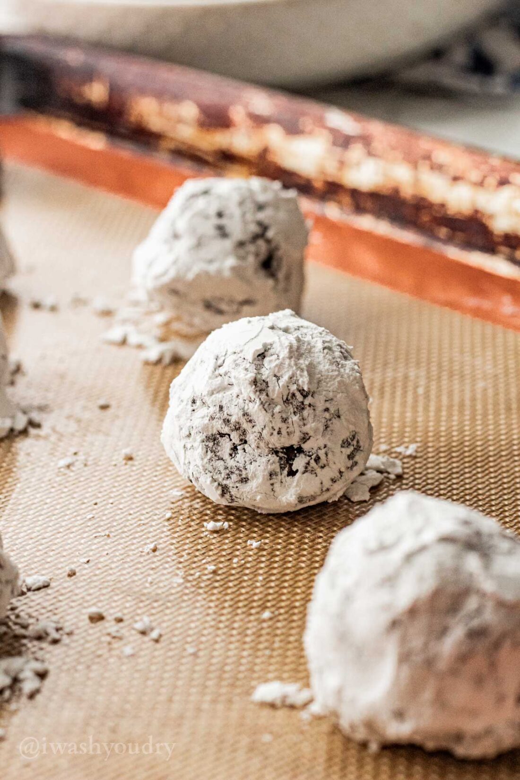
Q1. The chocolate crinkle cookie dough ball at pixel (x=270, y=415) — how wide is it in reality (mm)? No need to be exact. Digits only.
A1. 34

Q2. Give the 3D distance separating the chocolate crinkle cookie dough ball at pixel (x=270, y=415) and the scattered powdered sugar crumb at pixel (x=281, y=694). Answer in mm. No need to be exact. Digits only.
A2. 48

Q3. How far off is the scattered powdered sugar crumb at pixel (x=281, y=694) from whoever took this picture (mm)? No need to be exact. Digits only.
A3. 213

